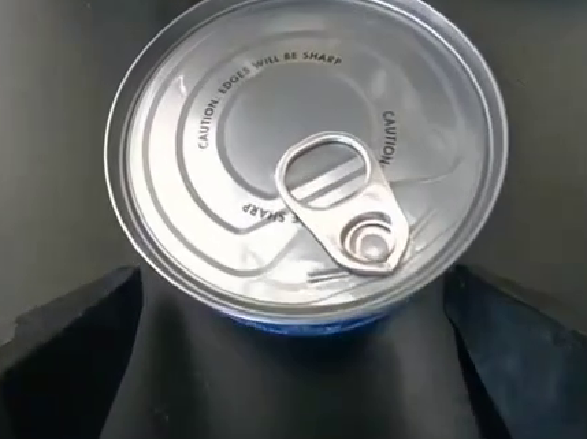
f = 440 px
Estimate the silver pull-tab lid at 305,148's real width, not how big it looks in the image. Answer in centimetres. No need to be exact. ~2cm
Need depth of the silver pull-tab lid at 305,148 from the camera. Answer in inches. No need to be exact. ~4in
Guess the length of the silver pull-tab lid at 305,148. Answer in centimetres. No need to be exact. ~3cm
